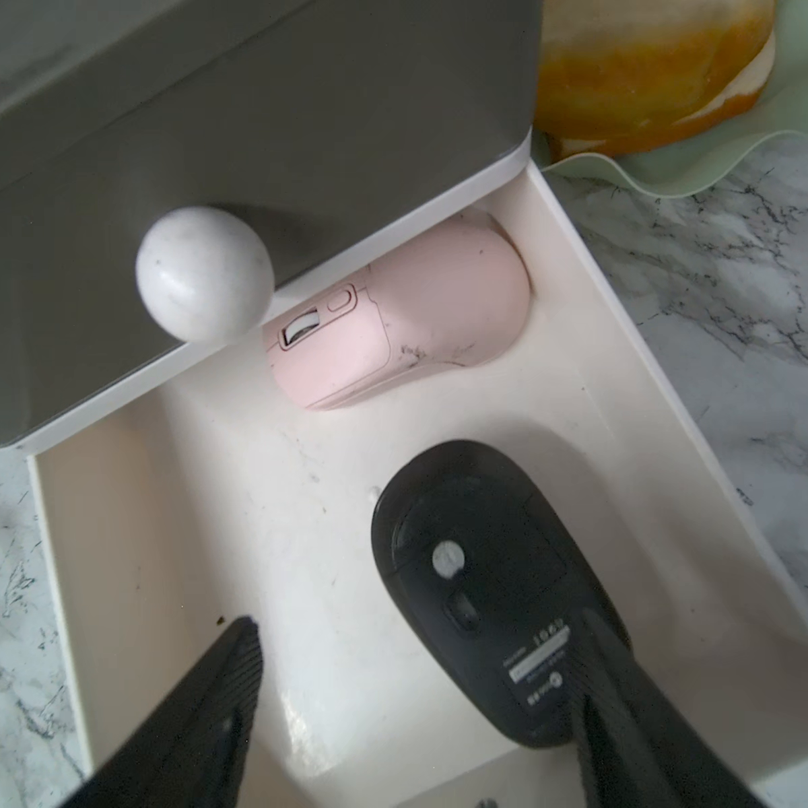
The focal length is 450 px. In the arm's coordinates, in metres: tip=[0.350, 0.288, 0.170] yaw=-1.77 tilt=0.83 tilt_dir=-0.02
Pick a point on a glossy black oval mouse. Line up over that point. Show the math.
Glossy black oval mouse: at (485, 574)
Where the gripper would land: (437, 625)
Gap right in the picture ≈ 0.015 m
Gap up in the picture ≈ 0.014 m
Picture right, in the arm's axes = (cos(yaw), sin(yaw)) = (cos(-1.77), sin(-1.77)) = (-0.198, -0.980)
Picture up, in the arm's axes = (-sin(yaw), cos(yaw)) = (0.980, -0.198)
Move = gap right × picture right + gap up × picture up = 0.015 × (-0.198, -0.980) + 0.014 × (0.980, -0.198) = (0.011, -0.017) m
New position = tip + move = (0.350, 0.288) + (0.011, -0.017) = (0.361, 0.271) m
Distance to move = √(0.011² + (-0.017)²) = 0.02025 m
Already lined up (within 0.02 m)? 0.02025 ≥ 0.02, so no
